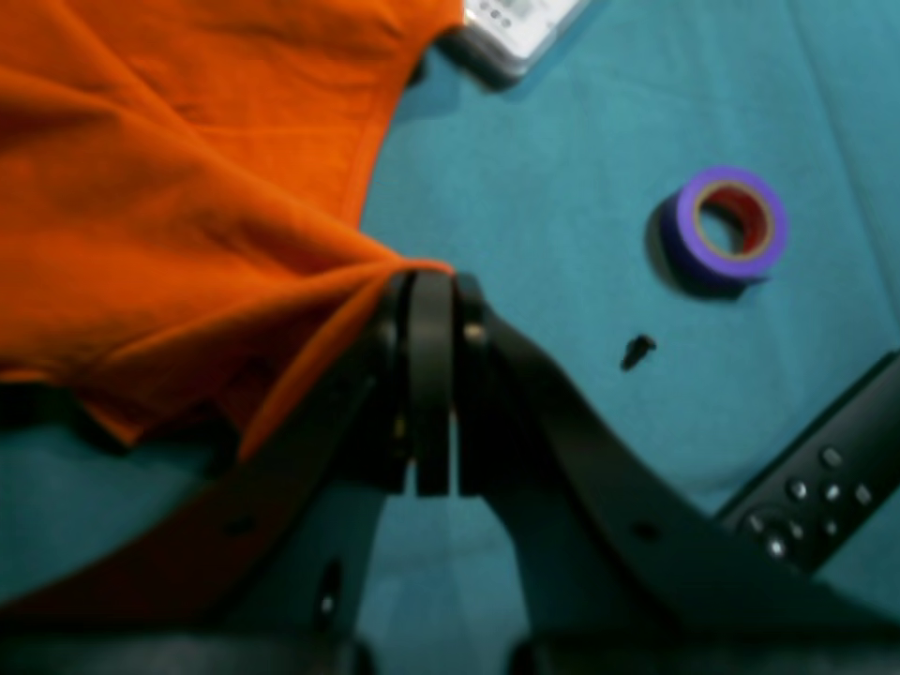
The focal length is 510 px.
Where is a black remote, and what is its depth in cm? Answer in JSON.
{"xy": [847, 483], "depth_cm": 21.3}
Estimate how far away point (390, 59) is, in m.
0.22
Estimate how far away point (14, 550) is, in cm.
18.3
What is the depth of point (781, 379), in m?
0.23
